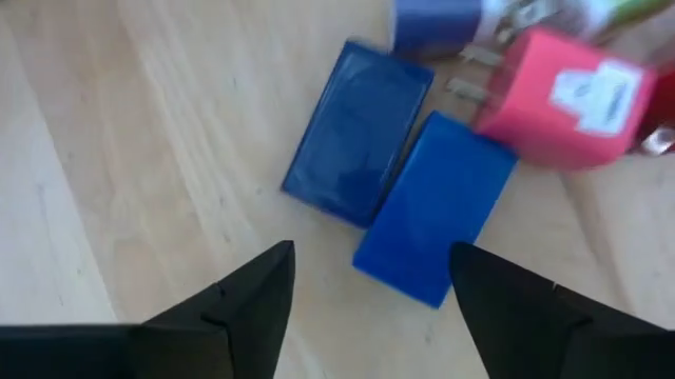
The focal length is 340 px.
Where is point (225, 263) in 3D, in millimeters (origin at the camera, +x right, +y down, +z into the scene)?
(-47, 29, 138)

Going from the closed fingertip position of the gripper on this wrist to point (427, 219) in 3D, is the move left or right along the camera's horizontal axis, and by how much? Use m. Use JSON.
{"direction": "right", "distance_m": 0.020}

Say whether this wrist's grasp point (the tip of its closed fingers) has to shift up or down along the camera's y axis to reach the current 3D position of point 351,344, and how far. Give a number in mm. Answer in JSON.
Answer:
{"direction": "down", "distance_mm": 42}

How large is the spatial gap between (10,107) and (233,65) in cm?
9.7

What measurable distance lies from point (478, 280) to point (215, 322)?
6.4cm

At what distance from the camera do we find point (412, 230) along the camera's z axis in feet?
0.38

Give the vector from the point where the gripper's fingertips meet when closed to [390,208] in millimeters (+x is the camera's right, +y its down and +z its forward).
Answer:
(7, -13, 7)

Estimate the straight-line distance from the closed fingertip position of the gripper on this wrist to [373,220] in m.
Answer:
0.01

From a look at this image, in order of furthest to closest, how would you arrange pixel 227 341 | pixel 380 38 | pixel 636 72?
pixel 380 38
pixel 636 72
pixel 227 341

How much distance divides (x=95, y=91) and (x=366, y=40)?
113 millimetres

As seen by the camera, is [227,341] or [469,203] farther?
[469,203]

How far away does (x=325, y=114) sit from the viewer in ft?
0.39

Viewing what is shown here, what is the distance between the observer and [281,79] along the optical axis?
0.445 feet

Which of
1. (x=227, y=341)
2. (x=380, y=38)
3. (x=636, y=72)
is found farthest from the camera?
(x=380, y=38)

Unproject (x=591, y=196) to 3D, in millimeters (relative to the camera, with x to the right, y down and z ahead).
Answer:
(96, 2, 130)

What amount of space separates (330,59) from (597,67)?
8.8cm

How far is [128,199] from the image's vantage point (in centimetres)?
13.9

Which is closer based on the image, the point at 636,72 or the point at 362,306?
the point at 636,72

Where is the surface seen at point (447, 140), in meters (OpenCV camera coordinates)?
(0.036, -0.018, 0.115)

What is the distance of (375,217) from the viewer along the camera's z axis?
0.12 meters

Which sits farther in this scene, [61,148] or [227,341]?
[61,148]

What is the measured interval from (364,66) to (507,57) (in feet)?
0.16

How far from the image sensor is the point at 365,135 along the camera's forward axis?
0.12 meters

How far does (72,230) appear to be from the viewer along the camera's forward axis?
0.14m

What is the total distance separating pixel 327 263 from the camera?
0.445 ft

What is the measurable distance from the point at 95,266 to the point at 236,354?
0.11m

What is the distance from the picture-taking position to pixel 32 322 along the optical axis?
0.14 meters
